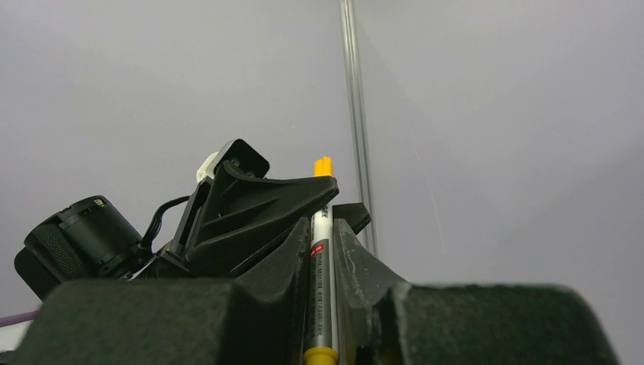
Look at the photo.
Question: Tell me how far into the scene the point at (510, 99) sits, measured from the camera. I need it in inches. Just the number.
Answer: 25.1

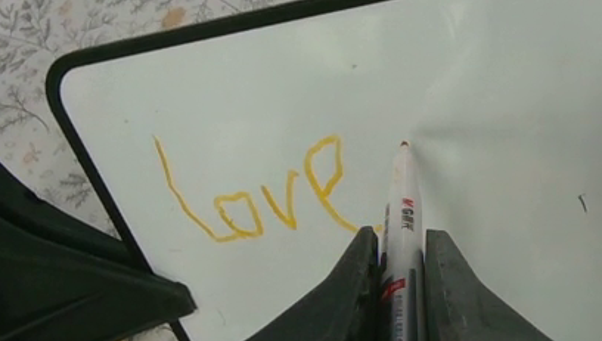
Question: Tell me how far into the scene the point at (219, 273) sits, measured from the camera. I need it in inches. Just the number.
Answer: 11.0

